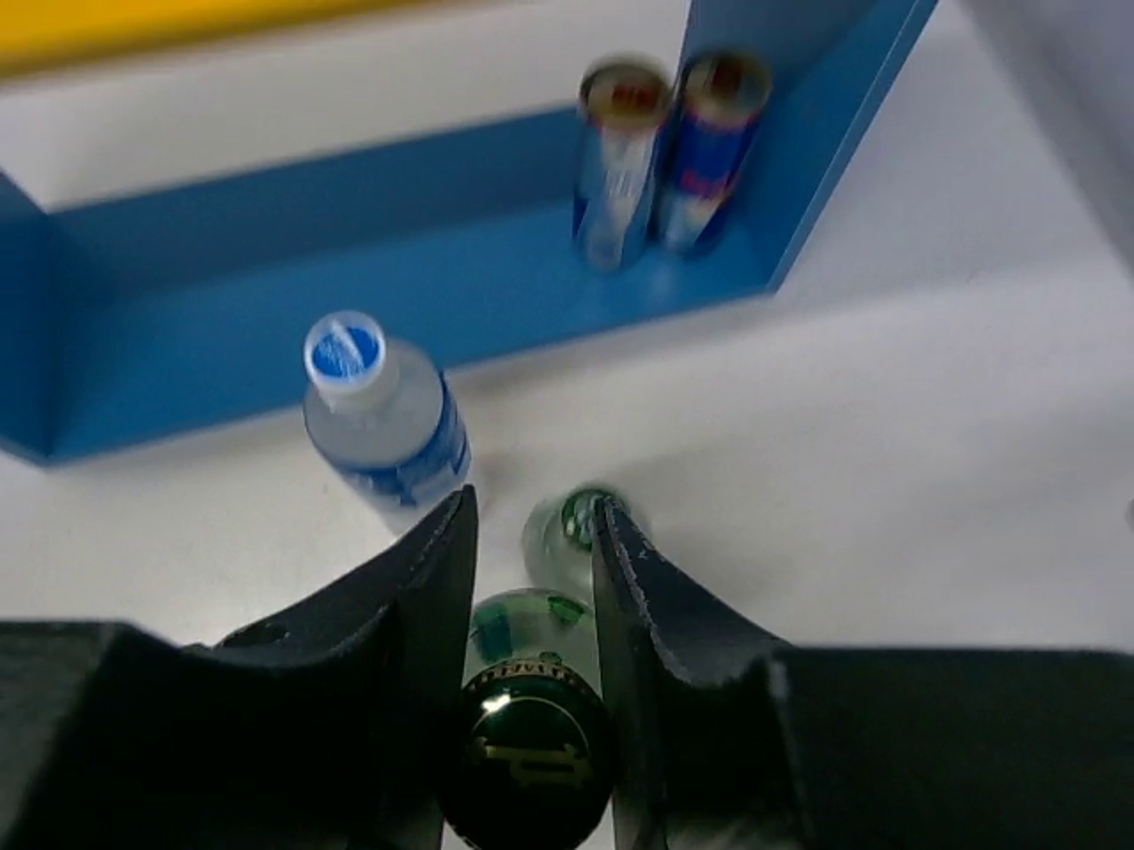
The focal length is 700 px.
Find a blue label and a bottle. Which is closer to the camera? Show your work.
Blue label: pixel (434, 470), depth ≈ 30.8 cm
Bottle: pixel (383, 424), depth ≈ 27.3 cm
Depths: 27.3 < 30.8
Closer to the camera: bottle
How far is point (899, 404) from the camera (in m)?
0.470
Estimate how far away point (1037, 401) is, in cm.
47.4
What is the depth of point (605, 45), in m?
0.577
